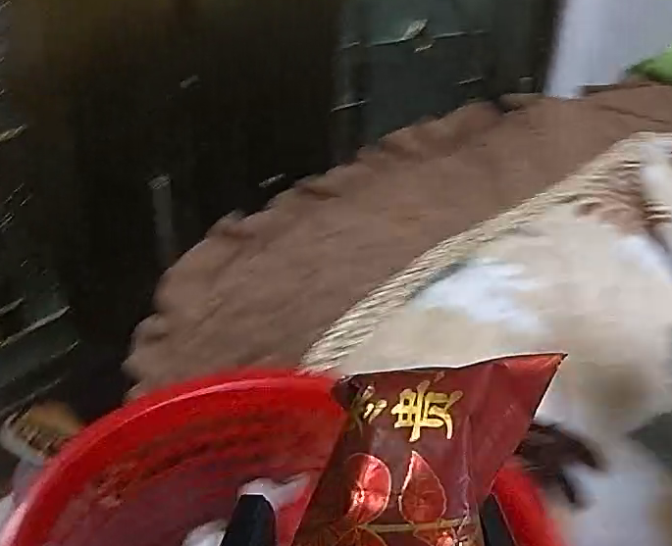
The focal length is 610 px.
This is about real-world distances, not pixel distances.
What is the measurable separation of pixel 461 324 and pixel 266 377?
0.103m

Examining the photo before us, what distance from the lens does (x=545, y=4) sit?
104.5 cm

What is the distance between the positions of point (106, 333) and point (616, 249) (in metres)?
0.586

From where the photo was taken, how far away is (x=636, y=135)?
0.530 m

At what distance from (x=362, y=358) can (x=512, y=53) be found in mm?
945

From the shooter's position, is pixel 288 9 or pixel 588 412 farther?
pixel 288 9

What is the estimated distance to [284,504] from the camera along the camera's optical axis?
248 mm

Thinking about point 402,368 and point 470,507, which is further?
point 402,368

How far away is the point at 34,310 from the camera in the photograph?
0.625 m

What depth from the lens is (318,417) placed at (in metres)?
0.251

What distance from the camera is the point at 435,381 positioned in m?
0.104

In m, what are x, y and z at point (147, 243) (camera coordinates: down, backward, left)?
(-0.038, -0.691, 0.222)

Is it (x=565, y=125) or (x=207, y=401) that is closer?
(x=207, y=401)

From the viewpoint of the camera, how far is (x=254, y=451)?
0.852ft

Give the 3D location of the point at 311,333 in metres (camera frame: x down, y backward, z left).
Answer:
(0.032, -0.314, 0.013)

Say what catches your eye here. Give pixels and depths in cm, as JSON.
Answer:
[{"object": "red basket", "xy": [99, 476], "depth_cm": 21.9}]

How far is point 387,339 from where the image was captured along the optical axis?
29.6cm

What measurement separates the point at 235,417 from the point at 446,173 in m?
0.244
